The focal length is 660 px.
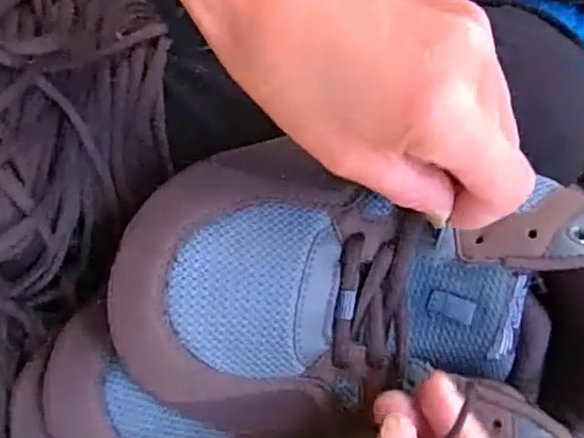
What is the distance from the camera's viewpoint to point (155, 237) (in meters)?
0.240

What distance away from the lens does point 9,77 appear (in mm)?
277

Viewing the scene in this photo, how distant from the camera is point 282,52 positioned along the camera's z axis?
0.618ft

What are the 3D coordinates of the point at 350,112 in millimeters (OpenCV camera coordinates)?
(17, -31, 187)

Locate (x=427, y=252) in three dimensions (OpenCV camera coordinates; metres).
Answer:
(0.052, 0.013, 0.249)

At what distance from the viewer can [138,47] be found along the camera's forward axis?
12.42 inches

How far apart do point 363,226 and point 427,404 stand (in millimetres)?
69

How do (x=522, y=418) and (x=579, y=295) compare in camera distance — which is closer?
(x=522, y=418)

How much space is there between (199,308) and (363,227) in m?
0.068

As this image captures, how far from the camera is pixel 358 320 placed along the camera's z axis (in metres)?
0.252

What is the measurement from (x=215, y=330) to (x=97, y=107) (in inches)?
4.96

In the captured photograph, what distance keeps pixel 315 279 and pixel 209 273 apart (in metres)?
0.039

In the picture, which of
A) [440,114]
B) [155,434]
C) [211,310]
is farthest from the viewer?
[155,434]

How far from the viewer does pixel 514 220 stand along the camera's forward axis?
241 mm

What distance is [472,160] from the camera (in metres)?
0.190

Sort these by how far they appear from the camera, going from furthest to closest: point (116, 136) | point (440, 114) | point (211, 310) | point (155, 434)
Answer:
point (116, 136) > point (155, 434) > point (211, 310) > point (440, 114)

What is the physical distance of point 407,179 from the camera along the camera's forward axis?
0.701ft

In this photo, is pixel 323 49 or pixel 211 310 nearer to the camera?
pixel 323 49

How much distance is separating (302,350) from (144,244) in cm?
6.9

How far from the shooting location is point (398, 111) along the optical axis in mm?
182

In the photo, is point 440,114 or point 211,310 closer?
point 440,114

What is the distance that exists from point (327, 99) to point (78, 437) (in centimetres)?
17.3

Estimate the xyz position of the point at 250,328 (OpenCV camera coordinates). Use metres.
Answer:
(-0.014, 0.040, 0.244)
